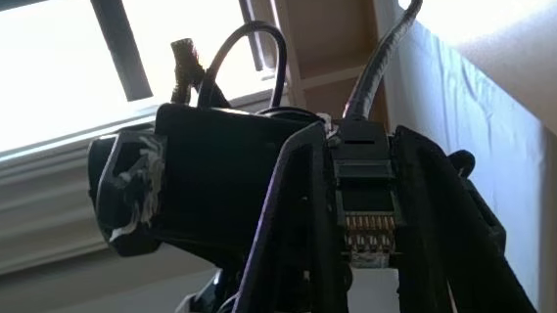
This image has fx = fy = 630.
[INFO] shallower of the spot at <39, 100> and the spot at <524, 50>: spot at <524, 50>
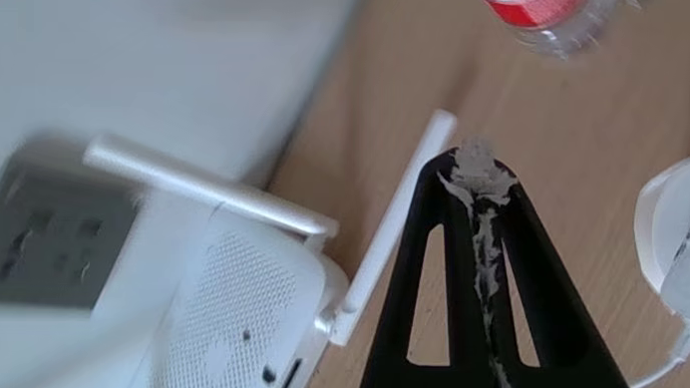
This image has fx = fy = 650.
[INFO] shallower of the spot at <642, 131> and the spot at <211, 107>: spot at <642, 131>
